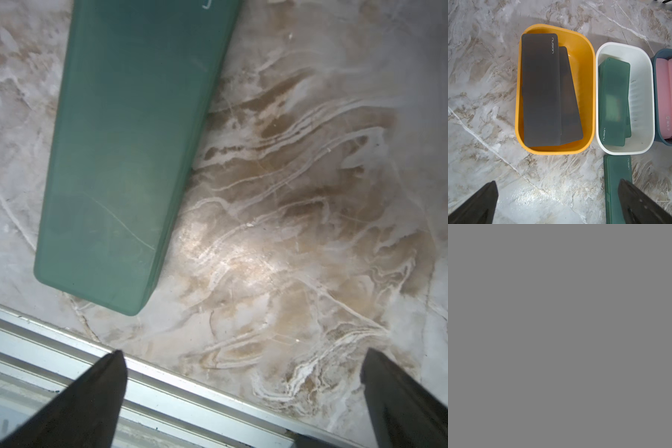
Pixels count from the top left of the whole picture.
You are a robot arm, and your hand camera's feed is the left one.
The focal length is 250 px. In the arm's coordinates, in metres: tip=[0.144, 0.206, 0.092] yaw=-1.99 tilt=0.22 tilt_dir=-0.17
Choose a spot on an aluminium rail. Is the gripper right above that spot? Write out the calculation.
Aluminium rail: pixel (9, 348)
Where the gripper would land: (253, 269)
Gap right in the image: about -0.193 m
Gap up in the image: about -0.068 m
Image right, in the arm's axes = (cos(yaw), sin(yaw)) = (cos(-1.99), sin(-1.99)) = (-0.407, -0.913)
Image up, in the arm's axes = (-sin(yaw), cos(yaw)) = (0.913, -0.407)
Move = gap right * image right + gap up * image up = -0.193 * (-0.407, -0.913) + (-0.068) * (0.913, -0.407) = (0.016, 0.204) m
New position = tip + move = (0.144, 0.206) + (0.016, 0.204) = (0.160, 0.410) m
Length of the move = sqrt(0.016^2 + 0.204^2) = 0.205 m
Lined up (within 0.02 m)? 0.205 >= 0.02, so no
